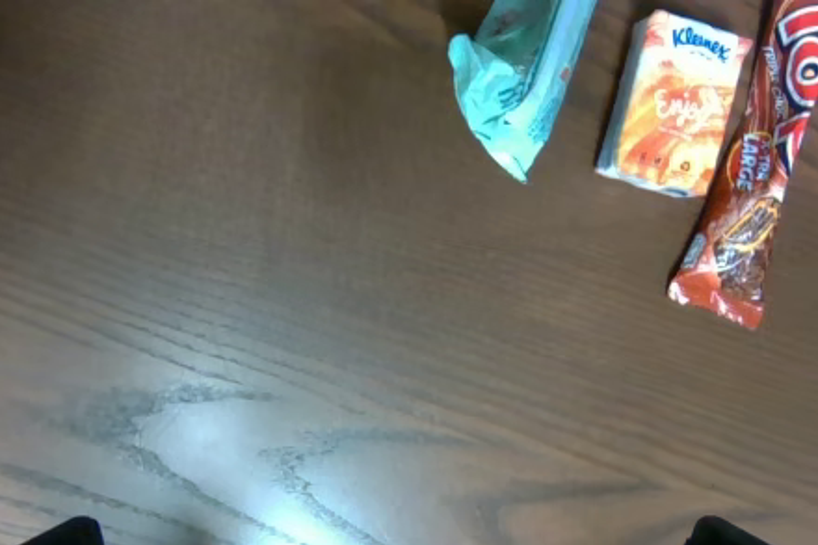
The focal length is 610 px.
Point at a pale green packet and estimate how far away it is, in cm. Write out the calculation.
Pixel: (512, 64)
Opposite edges: (449, 51), (564, 93)
Apparent size = √((564 - 449)² + (93 - 51)²) = 122 px
Actual size ≈ 5.6 cm
Depth = focal length · actual size / apparent size = 610 · 5.6 / 122 = 28.0 cm
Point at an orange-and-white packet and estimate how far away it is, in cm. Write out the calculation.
Pixel: (660, 149)
Opposite edges: (620, 89), (726, 120)
Apparent size = √((726 - 620)² + (120 - 89)²) = 110 px
Actual size ≈ 5.2 cm
Depth = focal length · actual size / apparent size = 610 · 5.2 / 110 = 28.8 cm
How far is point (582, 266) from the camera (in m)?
0.318
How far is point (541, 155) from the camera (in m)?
0.305
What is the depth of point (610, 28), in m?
0.298
